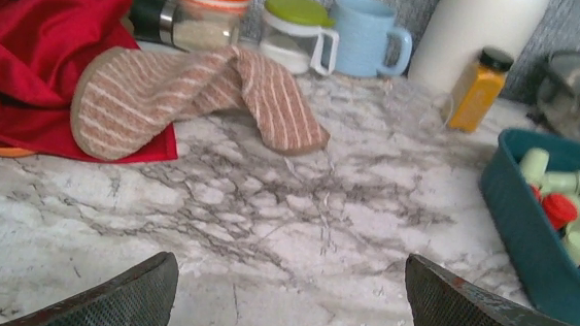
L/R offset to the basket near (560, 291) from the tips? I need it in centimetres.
right 22.9 cm
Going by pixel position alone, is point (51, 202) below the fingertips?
no
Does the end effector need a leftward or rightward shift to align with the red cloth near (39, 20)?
left
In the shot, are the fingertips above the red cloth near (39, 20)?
no
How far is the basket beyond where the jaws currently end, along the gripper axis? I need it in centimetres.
about 8.1 cm
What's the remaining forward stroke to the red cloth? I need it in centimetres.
about 30.5 cm
